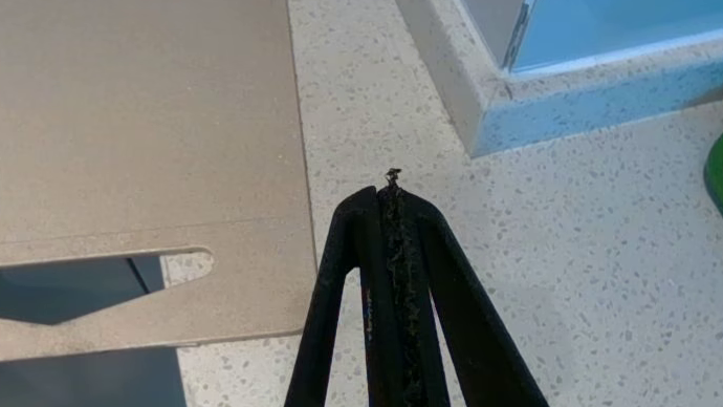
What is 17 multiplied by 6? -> 102
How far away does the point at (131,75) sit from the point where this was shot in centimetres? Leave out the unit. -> 38.9
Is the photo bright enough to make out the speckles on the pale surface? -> Yes, bright enough
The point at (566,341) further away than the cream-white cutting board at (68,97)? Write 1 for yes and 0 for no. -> 0
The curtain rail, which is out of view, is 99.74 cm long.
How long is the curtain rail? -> 99.74 cm
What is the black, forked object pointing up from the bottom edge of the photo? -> A gripper
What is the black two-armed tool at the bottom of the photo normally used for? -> It is used for grasping and picking up objects.
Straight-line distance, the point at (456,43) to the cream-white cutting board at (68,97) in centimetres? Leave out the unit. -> 21.7
